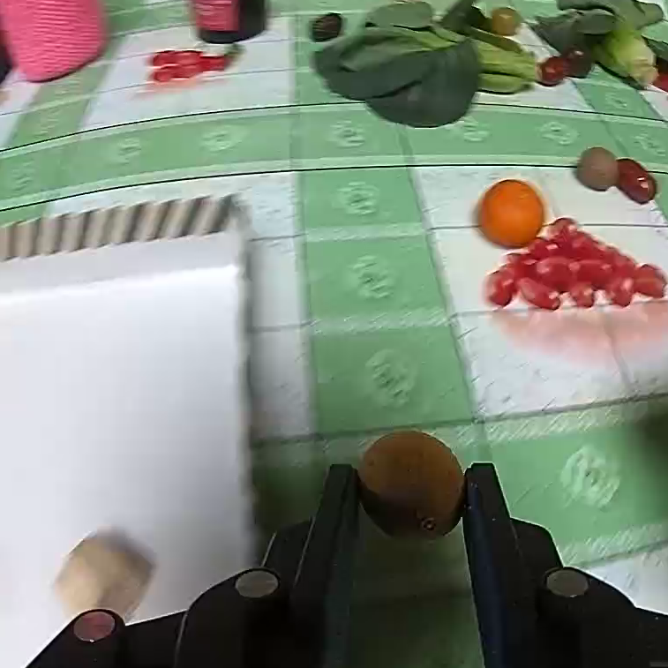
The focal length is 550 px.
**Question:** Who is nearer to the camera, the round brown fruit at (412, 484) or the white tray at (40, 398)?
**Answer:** The round brown fruit.

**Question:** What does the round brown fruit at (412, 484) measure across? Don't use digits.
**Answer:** Two centimetres.

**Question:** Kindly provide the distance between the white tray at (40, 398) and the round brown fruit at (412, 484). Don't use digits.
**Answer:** Sixteen centimetres.

